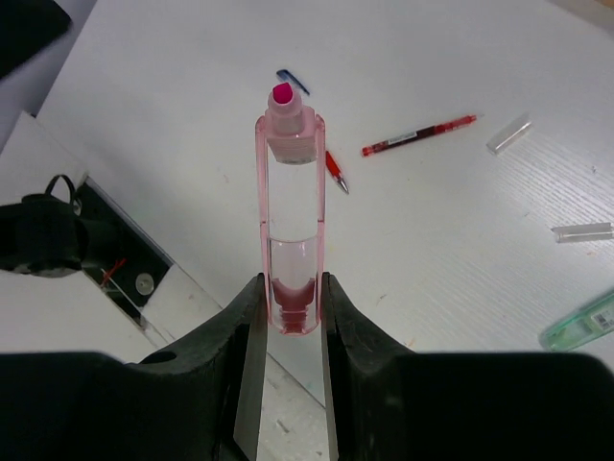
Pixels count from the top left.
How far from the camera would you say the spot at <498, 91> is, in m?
0.364 metres
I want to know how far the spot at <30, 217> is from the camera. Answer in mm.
396 millimetres
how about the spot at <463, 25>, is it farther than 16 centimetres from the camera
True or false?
True
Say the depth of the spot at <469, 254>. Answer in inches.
14.5 inches
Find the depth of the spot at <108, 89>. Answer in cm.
54.3 centimetres
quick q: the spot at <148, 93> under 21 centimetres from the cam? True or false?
False
